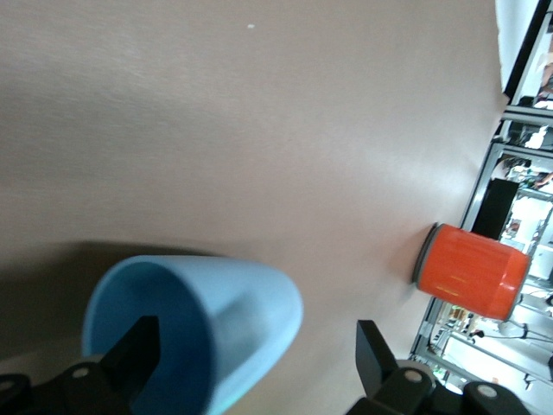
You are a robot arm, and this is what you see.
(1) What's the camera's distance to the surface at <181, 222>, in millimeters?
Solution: Estimated at 183 millimeters.
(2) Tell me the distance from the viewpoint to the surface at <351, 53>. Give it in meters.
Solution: Looks like 0.27 meters.
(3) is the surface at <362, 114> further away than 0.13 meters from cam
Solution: yes
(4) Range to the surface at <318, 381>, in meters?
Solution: Estimated at 0.47 meters.
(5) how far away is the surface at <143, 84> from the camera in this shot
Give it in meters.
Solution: 0.14 meters.
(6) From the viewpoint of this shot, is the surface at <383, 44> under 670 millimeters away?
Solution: yes
